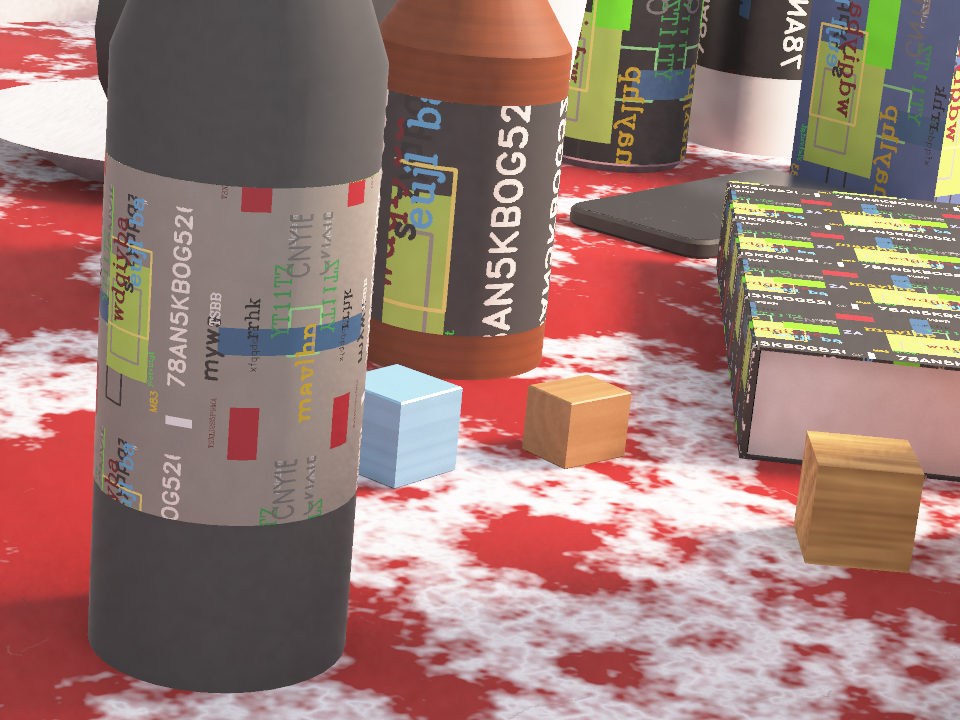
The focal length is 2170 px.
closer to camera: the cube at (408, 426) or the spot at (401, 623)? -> spot at (401, 623)
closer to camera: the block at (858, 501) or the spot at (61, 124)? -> block at (858, 501)
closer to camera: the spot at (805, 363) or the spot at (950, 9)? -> spot at (805, 363)
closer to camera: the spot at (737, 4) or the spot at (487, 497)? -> spot at (487, 497)
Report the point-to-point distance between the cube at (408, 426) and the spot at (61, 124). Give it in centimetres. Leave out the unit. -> 44.6
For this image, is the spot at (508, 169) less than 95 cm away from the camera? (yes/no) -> Yes
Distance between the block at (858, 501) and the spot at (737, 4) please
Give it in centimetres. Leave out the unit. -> 56.1
